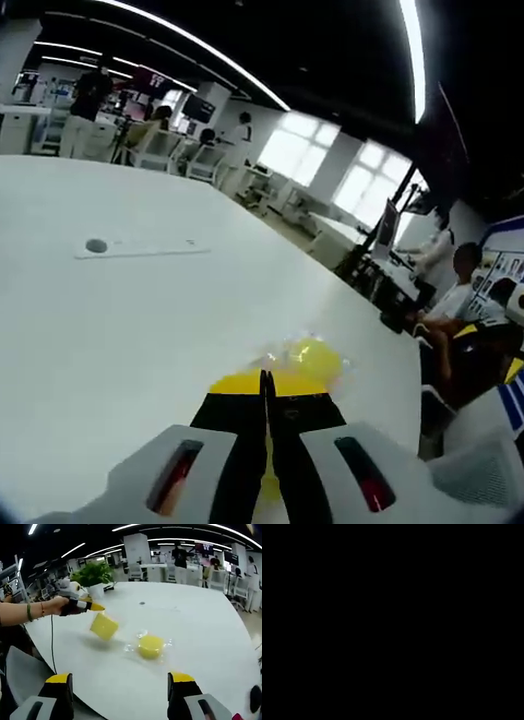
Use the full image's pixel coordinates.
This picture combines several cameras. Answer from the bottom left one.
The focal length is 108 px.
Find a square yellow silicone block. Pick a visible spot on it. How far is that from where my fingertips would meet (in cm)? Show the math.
Where the fingertips would meet: at (128, 671), depth ≈ 12.8 cm
Square yellow silicone block: at (103, 627), depth ≈ 39.0 cm
Forward = object depth - fingertip depth = 39.0 - 12.8 = 26.2 cm
Right of the fingertips ≈ -6.9 cm
Down from the fingertips ≈ -5.8 cm
Total distance = sqrt(forward^2 + right^2 + down^2) = sqrt(26.2^2 + (-6.9)^2 + (-5.8)^2) = 27.7 cm
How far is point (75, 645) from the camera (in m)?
0.444
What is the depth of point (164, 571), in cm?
278.2
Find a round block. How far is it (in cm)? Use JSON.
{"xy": [151, 646], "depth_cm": 31.4}
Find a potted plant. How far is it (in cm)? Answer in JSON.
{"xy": [92, 576], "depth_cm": 75.4}
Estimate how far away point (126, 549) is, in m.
4.380
